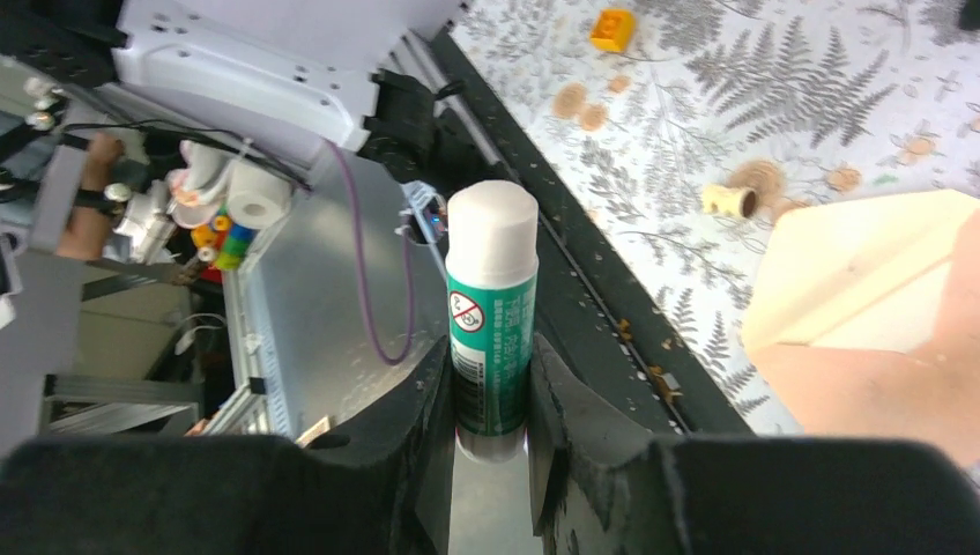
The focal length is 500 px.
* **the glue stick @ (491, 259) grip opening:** 1.8 centimeters.
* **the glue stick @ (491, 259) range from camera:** 9.6 centimeters.
